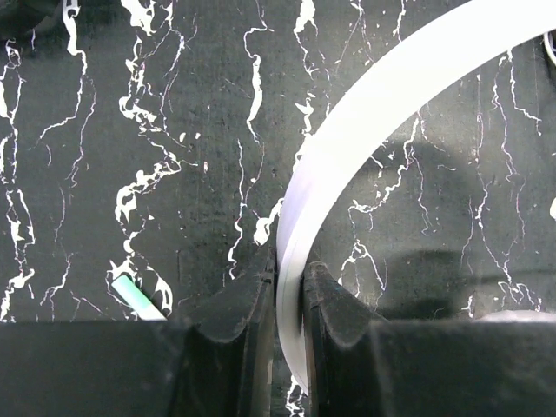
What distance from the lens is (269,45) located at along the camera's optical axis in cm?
27.7

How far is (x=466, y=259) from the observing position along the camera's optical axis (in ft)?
0.869

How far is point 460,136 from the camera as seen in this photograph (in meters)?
0.264

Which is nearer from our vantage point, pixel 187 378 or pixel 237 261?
pixel 187 378

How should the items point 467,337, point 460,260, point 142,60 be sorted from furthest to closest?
point 142,60 > point 460,260 > point 467,337

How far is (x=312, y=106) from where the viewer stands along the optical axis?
27.5 centimetres

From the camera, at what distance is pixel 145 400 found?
0.030 meters

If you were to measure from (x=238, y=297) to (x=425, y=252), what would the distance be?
0.210m

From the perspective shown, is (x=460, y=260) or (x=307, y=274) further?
(x=460, y=260)

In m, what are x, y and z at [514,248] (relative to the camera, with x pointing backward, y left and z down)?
(-0.261, -0.171, 0.028)

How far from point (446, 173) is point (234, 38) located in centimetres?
18.5

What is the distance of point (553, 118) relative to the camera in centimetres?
25.8

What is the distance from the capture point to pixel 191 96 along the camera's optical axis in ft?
0.930

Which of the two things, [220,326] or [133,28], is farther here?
[133,28]

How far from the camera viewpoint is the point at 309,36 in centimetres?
27.4

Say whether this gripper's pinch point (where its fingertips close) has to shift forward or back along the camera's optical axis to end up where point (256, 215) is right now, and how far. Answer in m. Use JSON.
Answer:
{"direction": "forward", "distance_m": 0.130}

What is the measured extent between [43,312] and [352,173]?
296 mm

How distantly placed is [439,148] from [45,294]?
0.318 m

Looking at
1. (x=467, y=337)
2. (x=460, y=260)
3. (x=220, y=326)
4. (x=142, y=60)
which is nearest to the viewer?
(x=467, y=337)

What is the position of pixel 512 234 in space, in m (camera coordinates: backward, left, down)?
(-0.261, -0.169, 0.018)

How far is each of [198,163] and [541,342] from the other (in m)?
0.269

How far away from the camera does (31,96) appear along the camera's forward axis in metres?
0.296

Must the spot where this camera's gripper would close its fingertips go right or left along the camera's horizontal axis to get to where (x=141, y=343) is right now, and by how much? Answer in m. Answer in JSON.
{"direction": "left", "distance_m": 0.016}

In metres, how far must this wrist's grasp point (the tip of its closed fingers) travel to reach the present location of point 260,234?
0.131

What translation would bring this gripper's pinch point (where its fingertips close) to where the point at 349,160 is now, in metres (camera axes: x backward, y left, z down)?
(0.051, -0.014, -0.032)

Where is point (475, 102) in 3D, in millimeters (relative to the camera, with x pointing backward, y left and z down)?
(-263, -142, -76)

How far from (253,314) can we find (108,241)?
0.243 metres
